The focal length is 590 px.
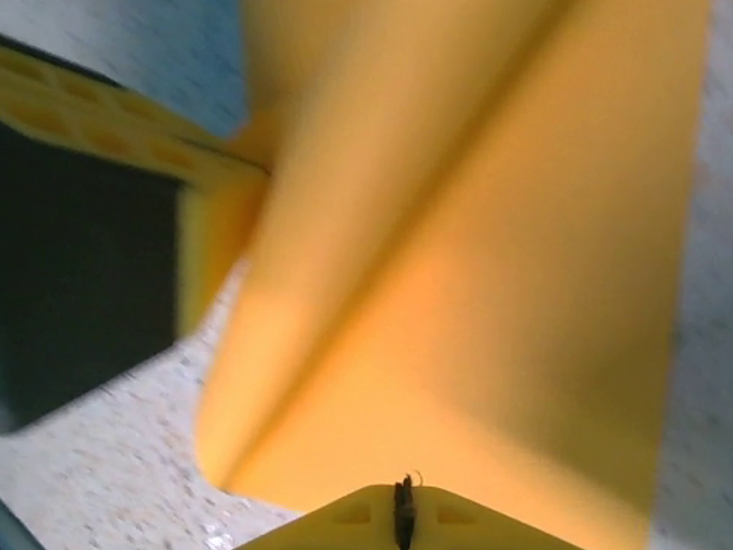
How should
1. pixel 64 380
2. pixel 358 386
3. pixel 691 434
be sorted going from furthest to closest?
pixel 358 386 → pixel 64 380 → pixel 691 434

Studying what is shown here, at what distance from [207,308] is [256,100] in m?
0.052

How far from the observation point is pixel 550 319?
100 mm

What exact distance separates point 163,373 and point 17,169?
113mm

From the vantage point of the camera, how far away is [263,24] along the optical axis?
0.448ft

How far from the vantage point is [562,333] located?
9.9cm

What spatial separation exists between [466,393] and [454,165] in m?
0.043

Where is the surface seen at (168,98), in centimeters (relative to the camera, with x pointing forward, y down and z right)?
(16.5, -4.8, -5.3)

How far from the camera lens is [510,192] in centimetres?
10.2

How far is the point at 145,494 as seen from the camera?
0.679 ft

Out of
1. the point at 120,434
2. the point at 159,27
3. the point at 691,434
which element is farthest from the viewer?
the point at 120,434

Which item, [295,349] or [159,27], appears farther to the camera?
[159,27]

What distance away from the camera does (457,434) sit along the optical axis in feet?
0.380

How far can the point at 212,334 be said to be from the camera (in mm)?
167

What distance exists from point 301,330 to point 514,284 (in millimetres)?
43

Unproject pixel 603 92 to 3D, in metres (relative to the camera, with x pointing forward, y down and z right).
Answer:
(0.089, -0.028, 0.036)

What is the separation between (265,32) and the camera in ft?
0.448

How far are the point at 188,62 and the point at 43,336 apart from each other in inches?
3.39

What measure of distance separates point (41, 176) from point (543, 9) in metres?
0.079

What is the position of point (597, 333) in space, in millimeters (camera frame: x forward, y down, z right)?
(95, 10, 38)

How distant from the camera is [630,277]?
0.295ft

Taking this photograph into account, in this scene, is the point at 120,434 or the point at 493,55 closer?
the point at 493,55

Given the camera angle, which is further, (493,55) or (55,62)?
(55,62)
